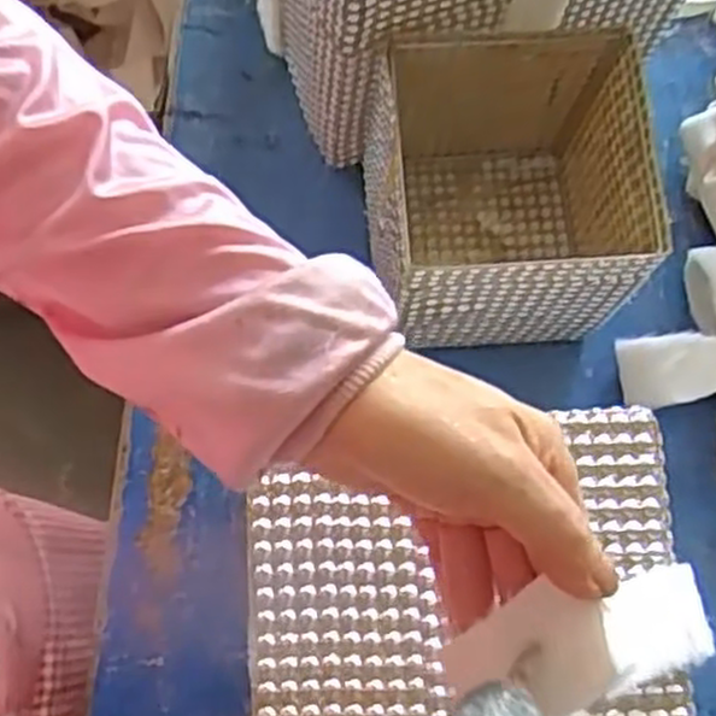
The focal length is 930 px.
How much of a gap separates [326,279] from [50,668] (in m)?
0.497

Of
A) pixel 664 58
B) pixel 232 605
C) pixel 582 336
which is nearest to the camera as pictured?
pixel 232 605

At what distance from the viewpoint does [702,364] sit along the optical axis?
2.274 feet

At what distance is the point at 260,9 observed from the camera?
76.5cm

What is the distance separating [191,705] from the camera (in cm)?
59.9

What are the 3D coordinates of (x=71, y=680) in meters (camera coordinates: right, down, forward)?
(-0.217, 0.245, 0.678)

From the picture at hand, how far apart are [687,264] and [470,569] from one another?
477 millimetres

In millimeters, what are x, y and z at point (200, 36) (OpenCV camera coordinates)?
(-131, -264, 781)

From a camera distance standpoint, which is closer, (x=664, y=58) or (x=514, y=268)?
(x=514, y=268)

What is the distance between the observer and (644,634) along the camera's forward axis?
42.0 centimetres

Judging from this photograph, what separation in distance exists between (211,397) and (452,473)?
75mm

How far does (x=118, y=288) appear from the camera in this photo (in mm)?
293

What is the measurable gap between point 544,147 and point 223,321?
0.543 m

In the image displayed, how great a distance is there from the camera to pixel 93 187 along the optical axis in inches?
11.12

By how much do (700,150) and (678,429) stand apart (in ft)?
0.732

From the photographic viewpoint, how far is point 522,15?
654 mm

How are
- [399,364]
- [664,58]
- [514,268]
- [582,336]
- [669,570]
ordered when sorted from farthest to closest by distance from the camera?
[664,58] → [582,336] → [514,268] → [669,570] → [399,364]

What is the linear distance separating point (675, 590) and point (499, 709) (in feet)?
0.663

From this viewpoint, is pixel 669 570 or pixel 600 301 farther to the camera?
pixel 600 301

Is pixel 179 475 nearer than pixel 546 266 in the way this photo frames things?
No

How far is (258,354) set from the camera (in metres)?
0.273

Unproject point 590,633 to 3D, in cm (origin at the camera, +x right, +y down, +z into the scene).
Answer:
(7.4, 8.8, 30.0)

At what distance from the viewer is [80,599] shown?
70.7 cm
